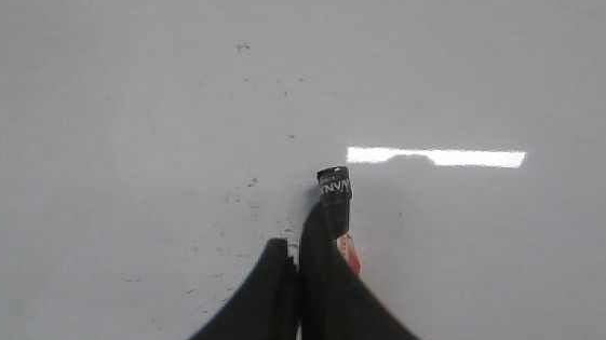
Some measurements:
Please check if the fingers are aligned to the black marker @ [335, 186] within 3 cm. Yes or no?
No
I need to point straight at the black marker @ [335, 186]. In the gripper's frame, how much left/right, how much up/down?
Shift 0.9 in right and 2.5 in down.
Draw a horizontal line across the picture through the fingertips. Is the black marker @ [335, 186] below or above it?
In the picture, the black marker @ [335, 186] is above the fingertips.
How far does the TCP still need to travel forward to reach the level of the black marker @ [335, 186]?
8.3 in more.
